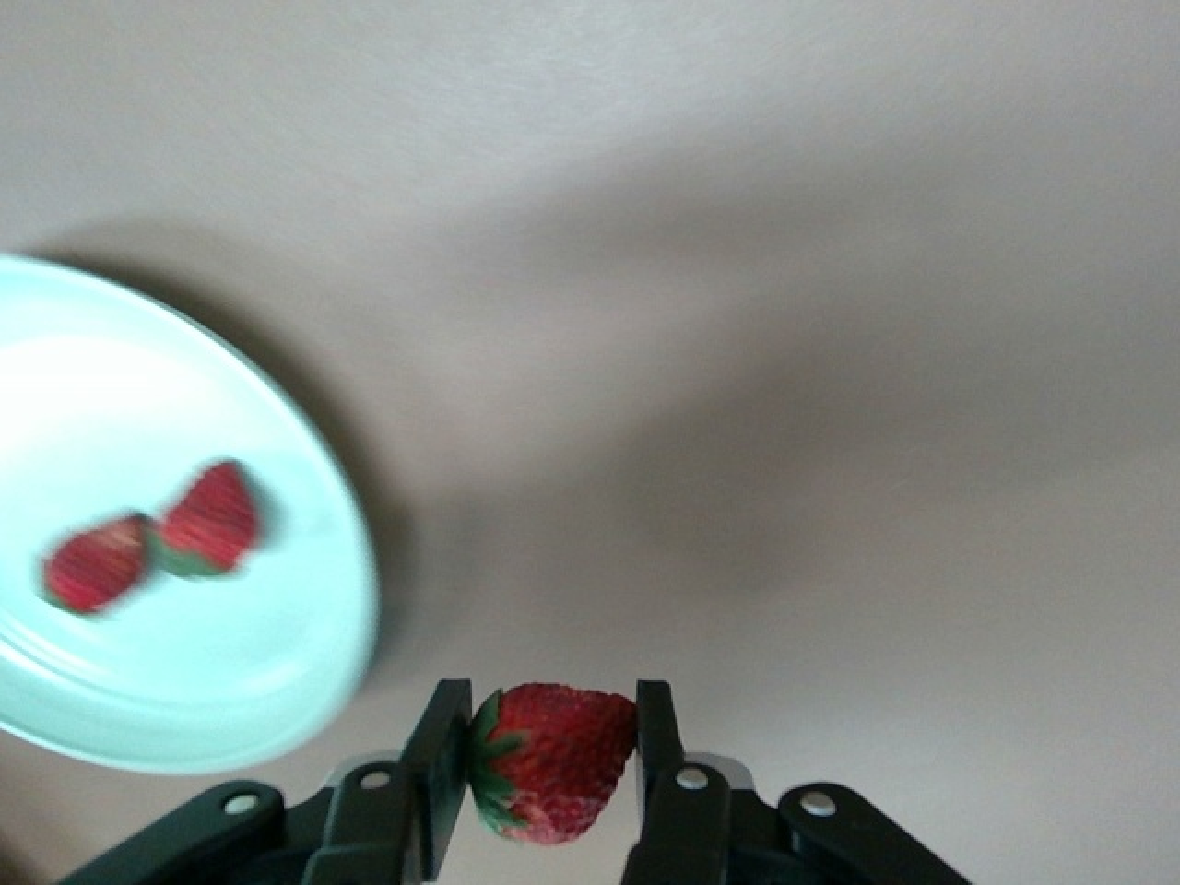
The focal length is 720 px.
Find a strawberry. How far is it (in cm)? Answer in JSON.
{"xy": [550, 745], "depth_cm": 14.0}
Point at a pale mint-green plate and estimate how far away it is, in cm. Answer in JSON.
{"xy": [211, 673], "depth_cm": 27.9}
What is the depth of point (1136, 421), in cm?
21.5
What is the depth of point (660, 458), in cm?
23.4
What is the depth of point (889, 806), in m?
0.285
